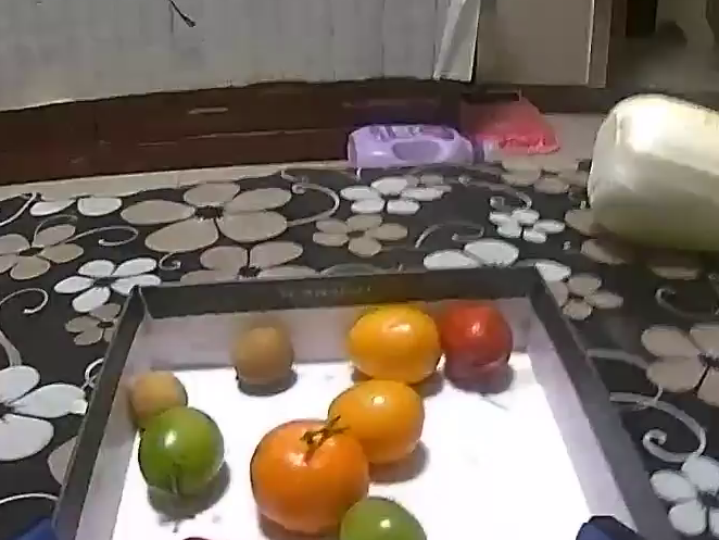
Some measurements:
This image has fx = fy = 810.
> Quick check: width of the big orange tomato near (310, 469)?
0.038m wide.
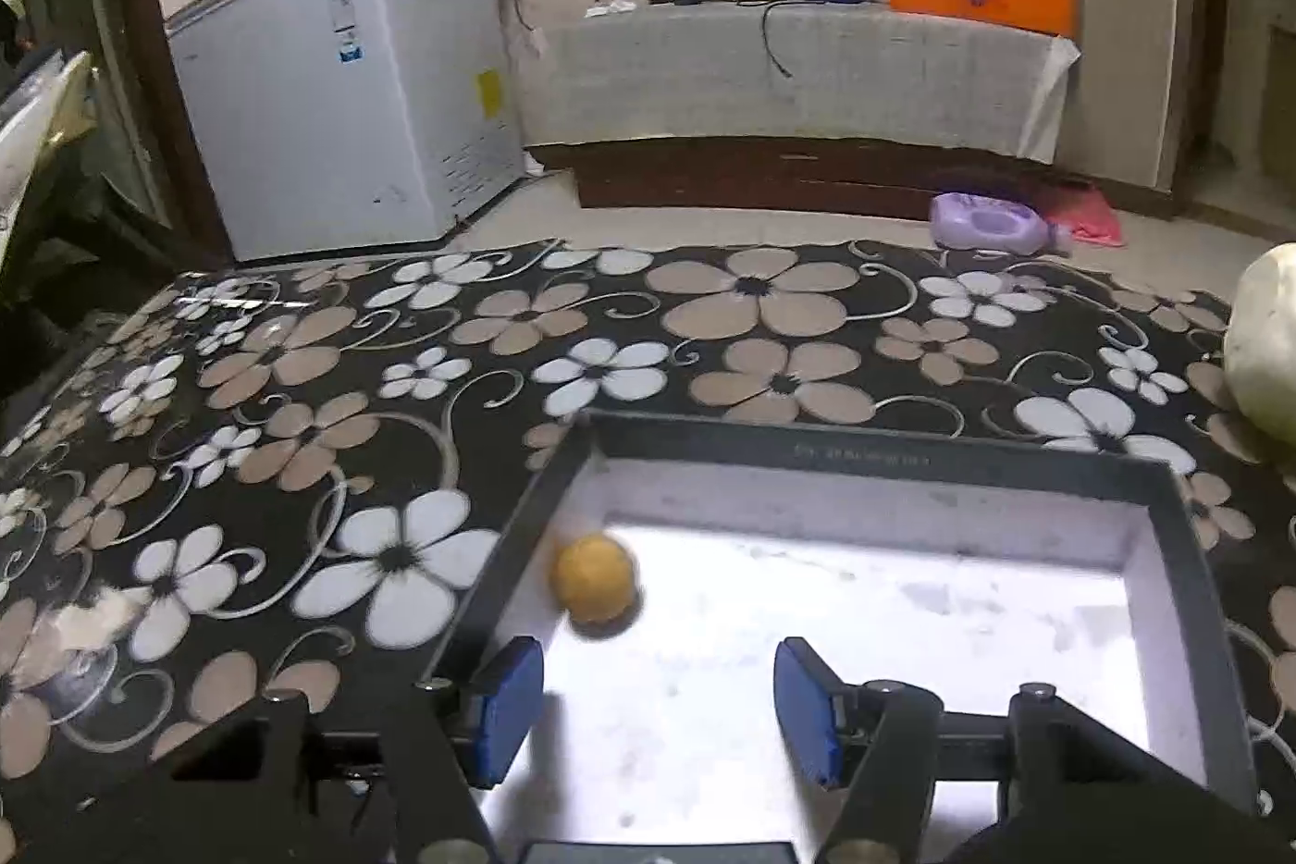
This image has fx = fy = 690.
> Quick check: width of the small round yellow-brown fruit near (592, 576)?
0.023m wide.
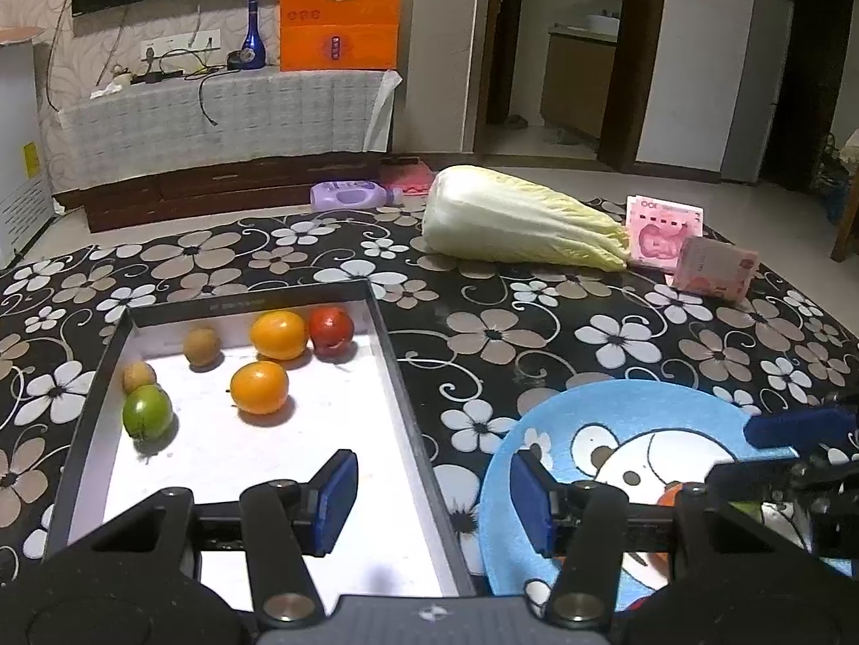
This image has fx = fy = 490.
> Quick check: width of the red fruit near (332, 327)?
0.029m wide.
